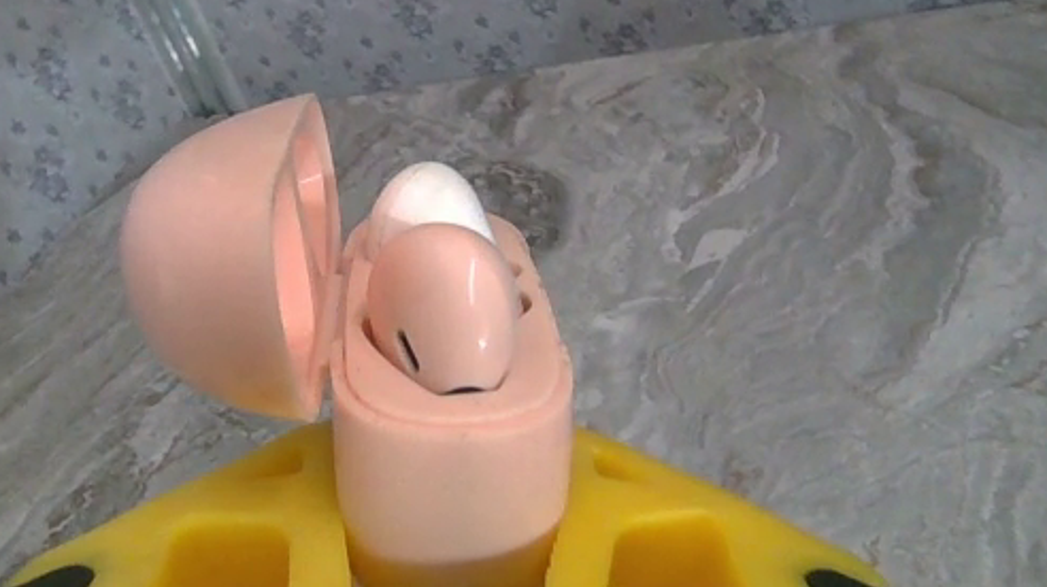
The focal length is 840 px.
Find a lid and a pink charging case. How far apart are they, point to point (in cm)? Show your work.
Lid: at (233, 228), depth ≈ 6.8 cm
Pink charging case: at (245, 288), depth ≈ 6.6 cm
Gap in the image plane ≈ 0.5 cm
Depth gap = 6.8 - 6.6 = 0.2 cm
Straight-line distance = sqrt(gap in the image plane^2 + depth gap^2) = sqrt(0.5^2 + 0.2^2) = 0.5 cm
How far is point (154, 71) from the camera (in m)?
0.809
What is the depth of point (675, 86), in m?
0.553
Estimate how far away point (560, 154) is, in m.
0.526
